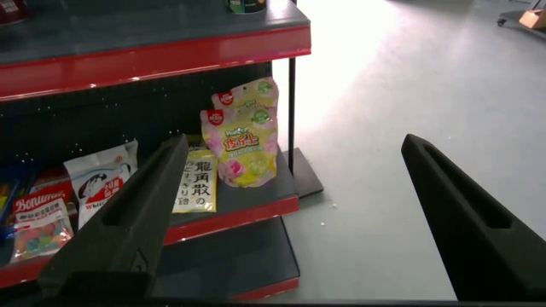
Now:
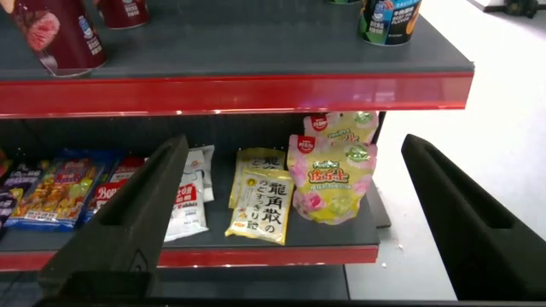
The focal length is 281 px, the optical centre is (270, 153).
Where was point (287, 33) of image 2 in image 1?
[166, 14]
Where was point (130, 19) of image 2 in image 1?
[8, 15]
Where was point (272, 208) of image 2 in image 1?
[200, 183]
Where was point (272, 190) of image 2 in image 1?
[198, 168]
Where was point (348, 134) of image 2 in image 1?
[255, 104]
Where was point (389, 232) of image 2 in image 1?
[323, 195]
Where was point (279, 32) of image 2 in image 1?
[159, 14]
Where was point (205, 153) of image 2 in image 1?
[128, 149]
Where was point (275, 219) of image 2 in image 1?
[204, 192]
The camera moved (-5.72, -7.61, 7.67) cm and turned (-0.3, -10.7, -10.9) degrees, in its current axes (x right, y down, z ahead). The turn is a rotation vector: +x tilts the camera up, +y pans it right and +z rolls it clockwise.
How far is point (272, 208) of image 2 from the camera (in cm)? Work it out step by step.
In image 1: (200, 183)
Lens distortion: small
With the camera's turn undone = (200, 183) rotated by (0.3, 10.7, 10.9) degrees = (249, 172)
Parallax in y = 172 − 208 = -36 px
Pixels from centre = 172 − 153 = 19 px
Depth = (focal length × move down − pixels from centre × move ahead) ÷ parallax = (281 × (-7.61) − 19 × 7.67) ÷ (-36) = (-2138.41 − 145.73) ÷ (-36) = -2284.14 ÷ (-36) = 63.4 cm
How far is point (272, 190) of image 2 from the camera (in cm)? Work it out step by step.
In image 1: (198, 168)
Lens distortion: small
With the camera's turn undone = (198, 168) rotated by (0.3, 10.7, 10.9) degrees = (250, 158)
Parallax in y = 158 − 190 = -32 px
Pixels from centre = 158 − 153 = 5 px
Depth = (focal length × move down − pixels from centre × move ahead) ÷ parallax = (281 × (-7.61) − 5 × 7.67) ÷ (-32) = (-2138.41 − 38.35) ÷ (-32) = -2176.76 ÷ (-32) = 68.0 cm
